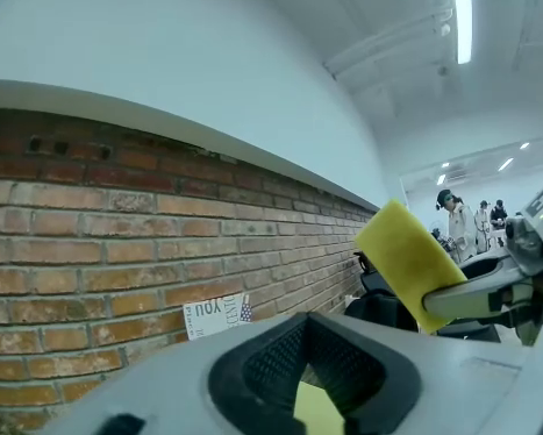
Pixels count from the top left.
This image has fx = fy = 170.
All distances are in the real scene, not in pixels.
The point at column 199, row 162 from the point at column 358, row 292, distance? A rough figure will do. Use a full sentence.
The distance from the point at column 199, row 162 to the point at column 358, row 292 is 127 cm.
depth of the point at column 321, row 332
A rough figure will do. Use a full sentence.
In this image, the depth of the point at column 321, row 332 is roughly 8 cm.
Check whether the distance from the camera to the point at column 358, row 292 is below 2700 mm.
yes
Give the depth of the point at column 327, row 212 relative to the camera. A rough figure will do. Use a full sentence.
The point at column 327, row 212 lies at roughly 103 cm from the camera.
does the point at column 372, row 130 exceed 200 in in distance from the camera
no
